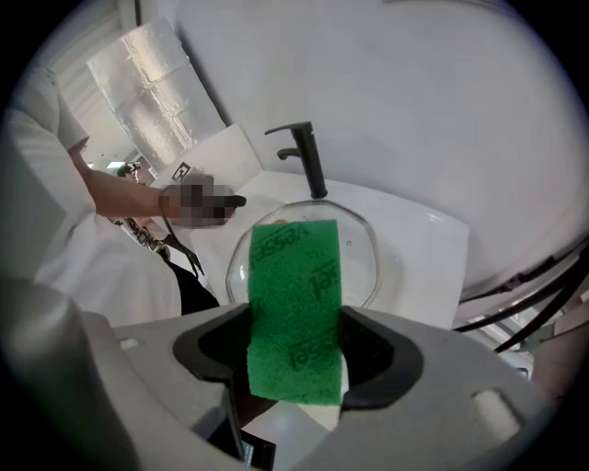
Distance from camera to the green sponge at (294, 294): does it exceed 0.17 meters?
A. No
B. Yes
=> A
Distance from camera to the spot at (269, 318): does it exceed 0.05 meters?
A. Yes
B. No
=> A
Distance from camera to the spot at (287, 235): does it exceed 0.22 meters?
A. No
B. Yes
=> A
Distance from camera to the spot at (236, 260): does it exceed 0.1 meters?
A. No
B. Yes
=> B
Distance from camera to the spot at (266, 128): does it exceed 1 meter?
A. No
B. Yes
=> A
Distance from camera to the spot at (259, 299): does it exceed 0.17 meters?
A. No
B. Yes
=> A
